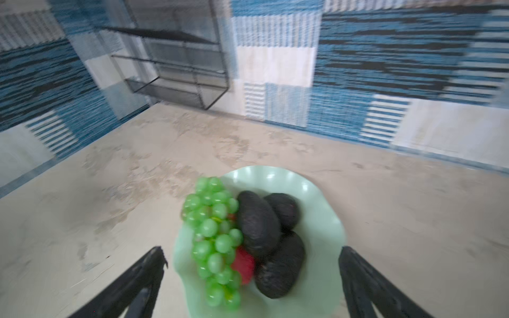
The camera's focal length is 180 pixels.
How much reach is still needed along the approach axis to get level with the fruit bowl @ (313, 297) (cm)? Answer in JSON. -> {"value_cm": 5.4}
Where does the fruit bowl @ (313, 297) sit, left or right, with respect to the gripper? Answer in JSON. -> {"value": "right"}
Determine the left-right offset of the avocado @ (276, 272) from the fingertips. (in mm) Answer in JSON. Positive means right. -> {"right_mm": 33}
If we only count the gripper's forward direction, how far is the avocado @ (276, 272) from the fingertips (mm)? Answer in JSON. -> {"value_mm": 76}
